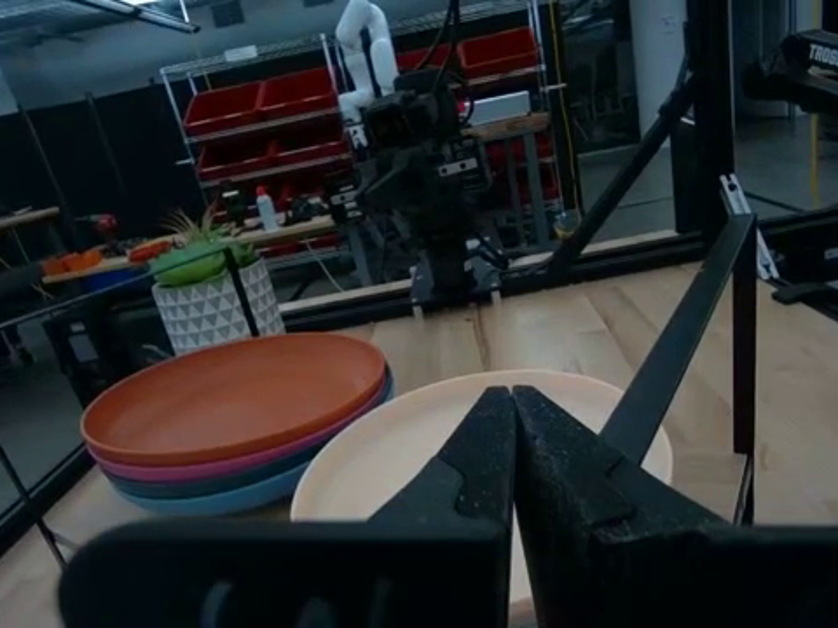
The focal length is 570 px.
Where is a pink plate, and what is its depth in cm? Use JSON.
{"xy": [191, 471], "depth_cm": 31.2}
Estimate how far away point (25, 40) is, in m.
4.17
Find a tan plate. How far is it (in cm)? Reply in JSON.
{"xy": [372, 459], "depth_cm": 33.2}
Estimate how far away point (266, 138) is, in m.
3.89
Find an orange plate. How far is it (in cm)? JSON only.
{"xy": [245, 395], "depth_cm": 43.3}
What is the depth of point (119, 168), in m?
3.85
